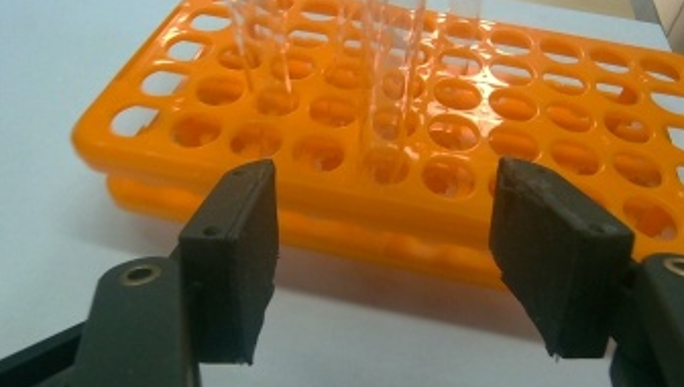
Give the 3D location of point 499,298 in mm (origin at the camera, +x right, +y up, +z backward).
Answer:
(63, -42, -175)

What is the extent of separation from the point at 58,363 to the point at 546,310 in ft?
0.270

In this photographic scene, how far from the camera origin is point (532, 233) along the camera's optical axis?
8.7 cm

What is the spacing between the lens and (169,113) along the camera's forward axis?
0.162 metres

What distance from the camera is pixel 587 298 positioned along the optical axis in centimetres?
7.5

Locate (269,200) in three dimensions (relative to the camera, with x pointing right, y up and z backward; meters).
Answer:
(-0.016, -0.002, -0.096)

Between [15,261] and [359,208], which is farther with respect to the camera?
[15,261]

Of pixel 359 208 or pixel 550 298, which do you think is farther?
pixel 359 208

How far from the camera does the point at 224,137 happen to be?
15.5 centimetres

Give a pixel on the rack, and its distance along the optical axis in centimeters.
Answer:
(552, 84), 18.6 centimeters

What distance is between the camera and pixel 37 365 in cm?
6.4

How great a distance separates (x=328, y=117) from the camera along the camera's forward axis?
0.169 m

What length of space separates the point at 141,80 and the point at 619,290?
17.0 cm

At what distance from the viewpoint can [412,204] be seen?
0.464 ft

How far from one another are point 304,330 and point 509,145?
10.2cm

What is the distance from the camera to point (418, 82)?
18.2cm
